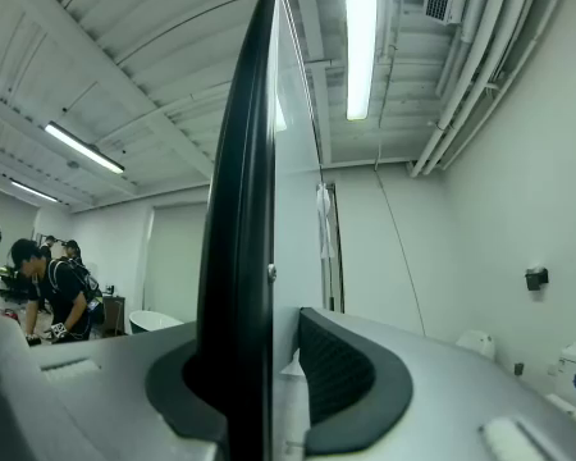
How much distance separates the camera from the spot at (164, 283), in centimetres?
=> 259.5 centimetres
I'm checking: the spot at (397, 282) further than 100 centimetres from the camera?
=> yes
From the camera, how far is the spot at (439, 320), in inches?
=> 63.6 inches
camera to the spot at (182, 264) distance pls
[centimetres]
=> 260.1 centimetres
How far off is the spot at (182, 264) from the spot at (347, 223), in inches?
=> 92.0 inches
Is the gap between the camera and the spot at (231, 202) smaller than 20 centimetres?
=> yes
